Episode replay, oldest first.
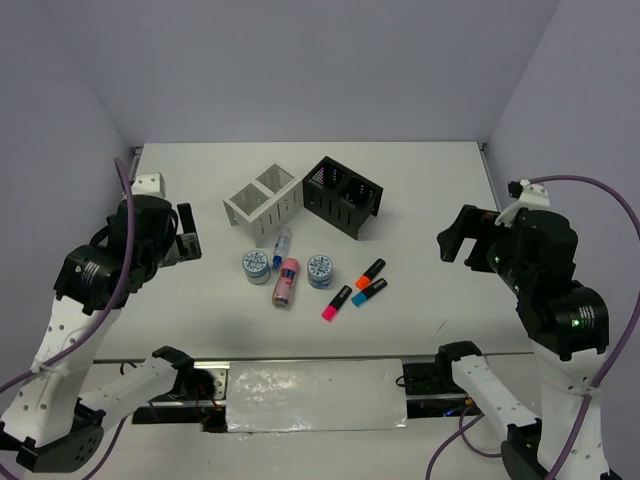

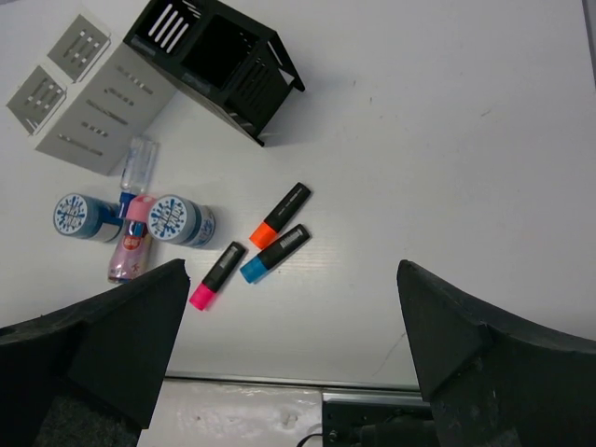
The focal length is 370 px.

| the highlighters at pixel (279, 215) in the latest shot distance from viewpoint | 493 millimeters. |
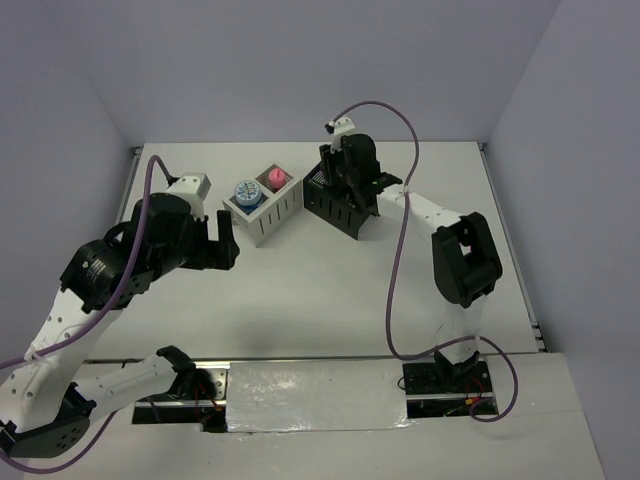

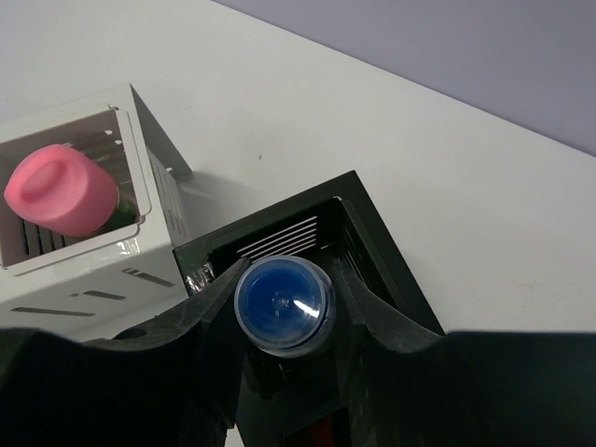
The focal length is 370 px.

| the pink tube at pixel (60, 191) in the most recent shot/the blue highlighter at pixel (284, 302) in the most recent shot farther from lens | The pink tube. |
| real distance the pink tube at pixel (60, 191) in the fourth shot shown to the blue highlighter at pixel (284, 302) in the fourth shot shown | 135 millimeters. |
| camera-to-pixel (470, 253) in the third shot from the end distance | 432 millimeters. |
